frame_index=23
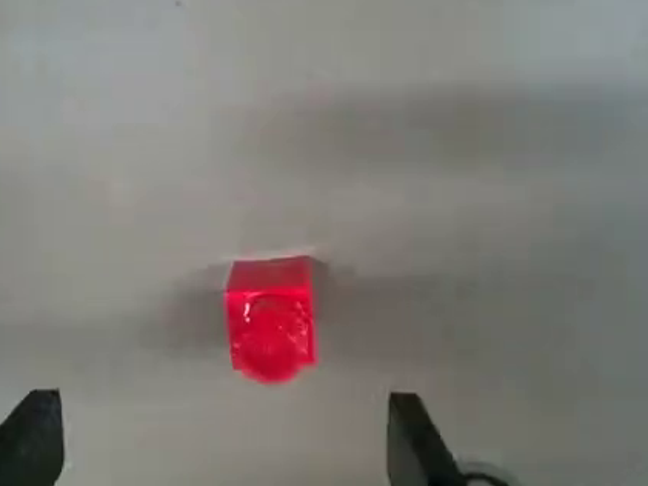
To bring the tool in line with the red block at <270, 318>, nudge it right.
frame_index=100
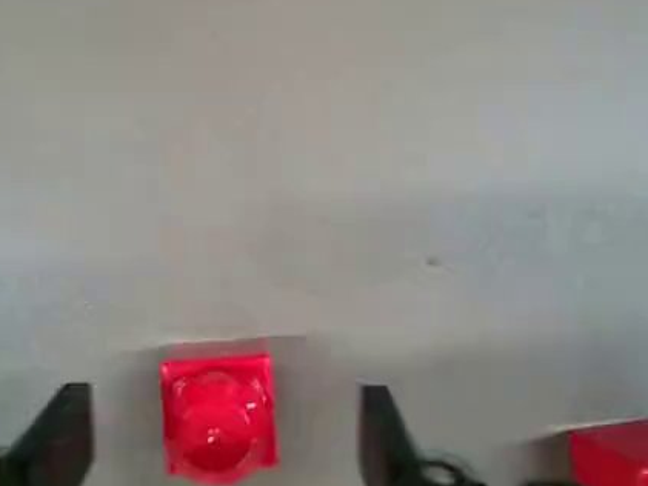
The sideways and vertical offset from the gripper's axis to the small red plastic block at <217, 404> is 0.3 cm to the left and 0.2 cm down.
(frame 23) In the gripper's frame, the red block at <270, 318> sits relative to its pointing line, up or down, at 0.5 cm up.
